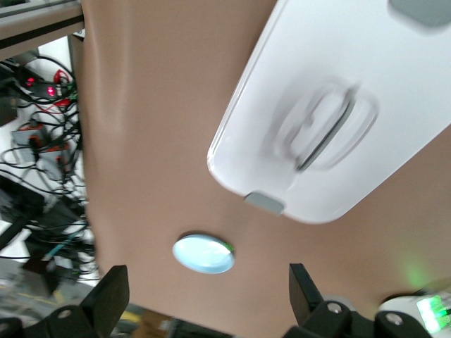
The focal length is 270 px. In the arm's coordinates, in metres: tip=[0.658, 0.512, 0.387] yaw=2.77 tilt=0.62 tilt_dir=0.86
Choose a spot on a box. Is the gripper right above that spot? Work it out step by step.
Box: at (309, 63)
Where the gripper would land: (259, 101)
Gap right in the image ~ 0.051 m
Gap up in the image ~ 0.050 m
Image right, in the arm's axes = (cos(yaw), sin(yaw)) = (cos(2.77), sin(2.77)) = (-0.932, 0.363)
Image up, in the arm's axes = (-sin(yaw), cos(yaw)) = (-0.363, -0.932)
Move = gap right * image right + gap up * image up = 0.051 * (-0.932, 0.363) + 0.050 * (-0.363, -0.932) = (-0.066, -0.028) m
Goal = tip + move = (0.658, 0.512) + (-0.066, -0.028) = (0.592, 0.484) m
Length of the move = sqrt((-0.066)**2 + (-0.028)**2) = 0.072 m
Lined up (within 0.02 m)? 0.072 >= 0.02, so no
